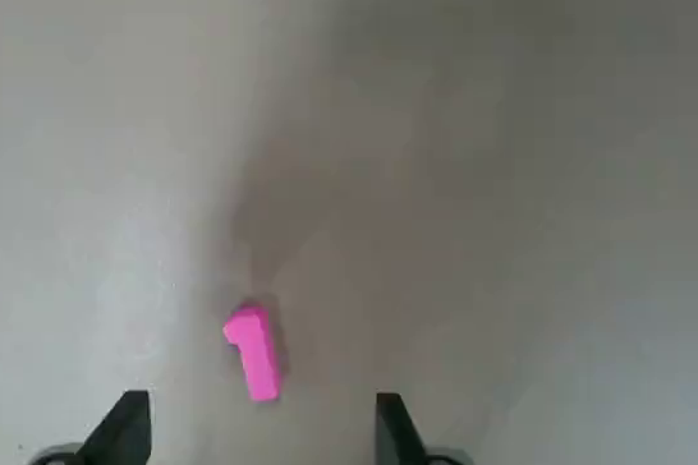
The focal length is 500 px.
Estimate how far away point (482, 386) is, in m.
0.209
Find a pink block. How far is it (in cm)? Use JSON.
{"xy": [247, 330], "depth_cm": 19.9}
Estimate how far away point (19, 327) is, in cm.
22.0
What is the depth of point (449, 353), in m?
0.207
